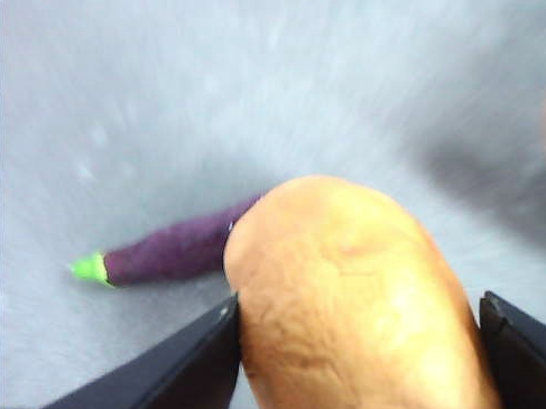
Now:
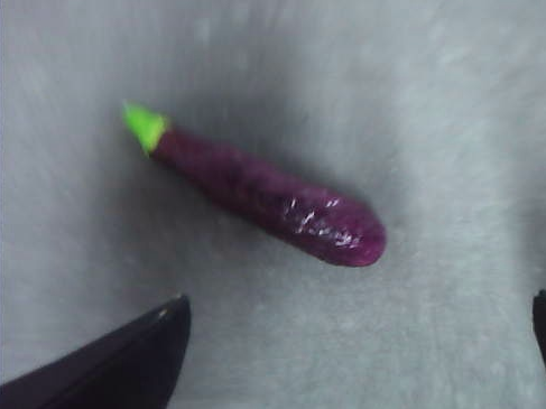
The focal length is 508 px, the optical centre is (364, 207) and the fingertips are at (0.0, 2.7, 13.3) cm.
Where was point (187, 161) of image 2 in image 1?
[135, 263]
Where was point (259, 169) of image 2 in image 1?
[188, 227]
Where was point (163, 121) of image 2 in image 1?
[100, 253]
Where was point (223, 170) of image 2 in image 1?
[165, 247]
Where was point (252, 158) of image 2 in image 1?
[182, 222]
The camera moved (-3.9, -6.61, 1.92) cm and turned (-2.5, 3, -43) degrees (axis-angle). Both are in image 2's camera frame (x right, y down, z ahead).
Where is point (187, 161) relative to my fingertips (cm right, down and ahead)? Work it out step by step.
In image 1: (135, 263)
Lens distortion: small
Corrected for the turn = (135, 263) rotated by (2.5, -3, 43) degrees = (136, 58)
Parallax in y = 58 − 161 = -103 px
Pixels from centre = 58 − 207 = -149 px
Depth = (focal length × move down − pixels from centre × move ahead) / parallax = (508 × (-6.61) − (-149) × 1.92) / (-103) = (-3357.88 − (-286.08)) / (-103) = -3071.8 / (-103) = 29.8 cm
Right of the camera = (x − centre x) × depth / focal length = (187 − 364) × 29.8 / 508 = -10.4 cm
Down from the camera = (y − centre y) × depth / focal length = (161 − 207) × 29.8 / 508 = -2.7 cm
From the fingertips = (right, down, depth) − fingertips = (-10.4, -2.7, 29.8) − (0.0, 2.7, 13.3) = (-10.4, -5.4, 16.5) cm
Between the fingers? no
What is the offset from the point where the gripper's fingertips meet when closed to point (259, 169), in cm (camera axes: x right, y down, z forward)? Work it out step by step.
In image 1: (188, 227)
Lens distortion: small
Corrected for the turn = (188, 227) rotated by (2.5, -3, 43) degrees = (202, 69)
Parallax in y = 69 − 169 = -100 px
Pixels from centre = 69 − 207 = -138 px
Depth = (focal length × move down − pixels from centre × move ahead) / parallax = (508 × (-6.61) − (-138) × 1.92) / (-100) = (-3357.88 − (-264.96)) / (-100) = -3092.92 / (-100) = 30.9 cm
Right of the camera = (x − centre x) × depth / focal length = (259 − 364) × 30.9 / 508 = -6.4 cm
Down from the camera = (y − centre y) × depth / focal length = (169 − 207) × 30.9 / 508 = -2.3 cm
From the fingertips = (right, down, depth) − fingertips = (-6.4, -2.3, 30.9) − (0.0, 2.7, 13.3) = (-6.4, -5.0, 17.6) cm
Between the fingers? no
